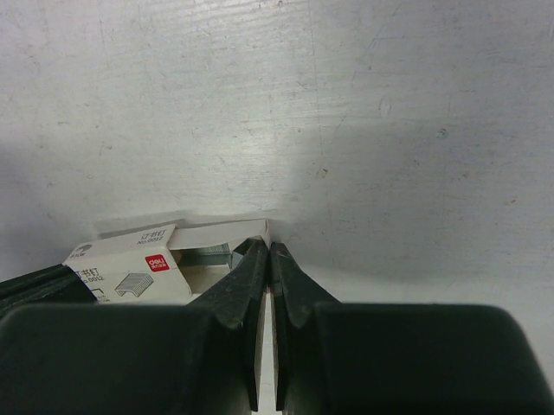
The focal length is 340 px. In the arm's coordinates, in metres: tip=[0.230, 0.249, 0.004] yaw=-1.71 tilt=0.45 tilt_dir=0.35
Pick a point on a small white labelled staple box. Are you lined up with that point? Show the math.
Small white labelled staple box: pixel (166, 264)
Where the gripper would land: (269, 246)
Error right in the image ≈ -0.040 m
Error up in the image ≈ -0.004 m
Image right, in the arm's axes = (cos(yaw), sin(yaw)) = (cos(-1.71), sin(-1.71)) = (-0.139, -0.990)
Image up, in the arm's axes = (-sin(yaw), cos(yaw)) = (0.990, -0.139)
Move = error right × image right + error up × image up = -0.040 × (-0.139, -0.990) + (-0.004) × (0.990, -0.139) = (0.002, 0.040) m
Goal = tip + move = (0.230, 0.249) + (0.002, 0.040) = (0.232, 0.289) m
Distance to move = √(0.002² + 0.040²) = 0.040 m
Lined up (within 0.02 m)? 0.040 ≥ 0.02, so no
